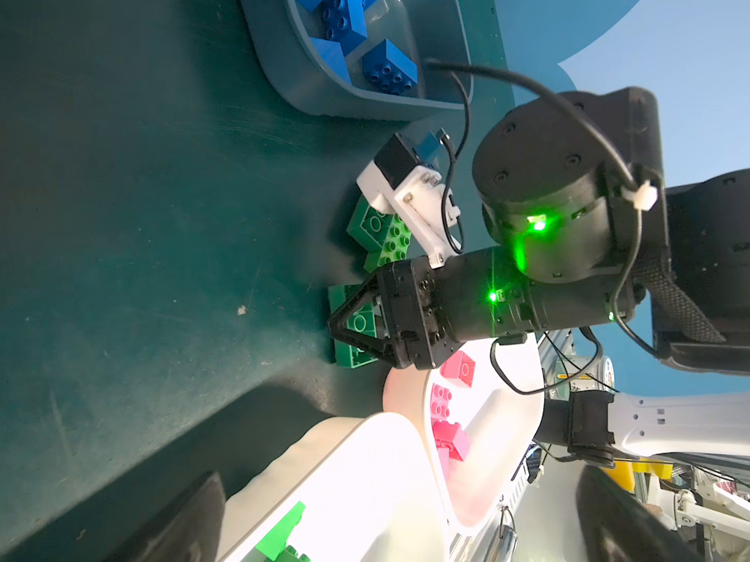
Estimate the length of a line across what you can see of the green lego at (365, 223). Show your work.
True span ≈ 3.6 cm
Edge pixels: (351, 217), (386, 232)
Apparent span = √((386 − 351)² + (232 − 217)²) = 38 px
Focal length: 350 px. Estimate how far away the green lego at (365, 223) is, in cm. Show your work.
Depth = focal length × true span / apparent span = 350 × 3.6 / 38 = 33.2 cm
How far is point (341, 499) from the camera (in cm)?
27.8
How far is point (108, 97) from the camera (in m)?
0.19
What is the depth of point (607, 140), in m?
0.13
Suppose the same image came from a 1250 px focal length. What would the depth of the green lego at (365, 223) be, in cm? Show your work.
Depth = focal length × true span / apparent span = 1250 × 3.6 / 38 = 118.4 cm
